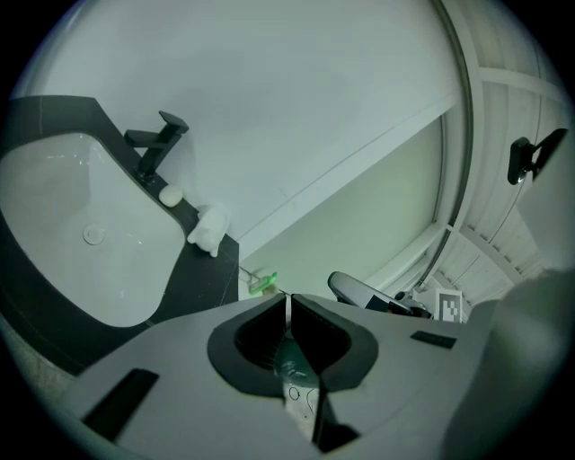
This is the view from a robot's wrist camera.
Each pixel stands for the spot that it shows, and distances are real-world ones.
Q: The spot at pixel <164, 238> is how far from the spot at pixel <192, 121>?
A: 12in
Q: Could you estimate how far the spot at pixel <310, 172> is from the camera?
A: 18in
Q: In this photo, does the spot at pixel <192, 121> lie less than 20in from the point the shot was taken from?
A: Yes
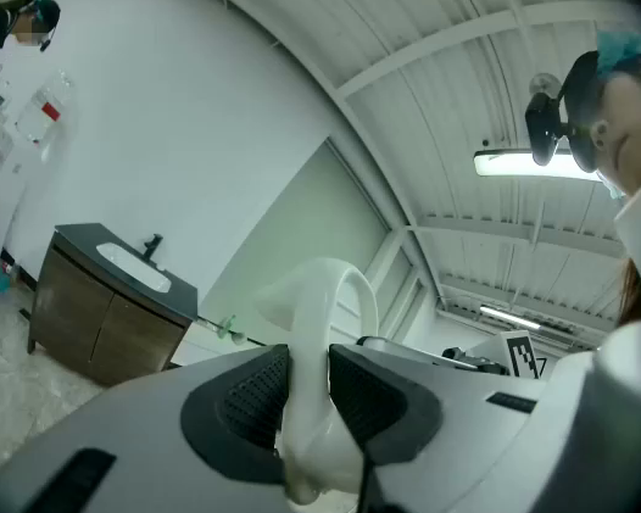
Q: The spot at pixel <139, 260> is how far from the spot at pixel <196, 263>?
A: 15in
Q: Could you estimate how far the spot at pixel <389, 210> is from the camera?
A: 91in
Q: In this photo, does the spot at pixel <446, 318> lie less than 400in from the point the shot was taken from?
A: Yes
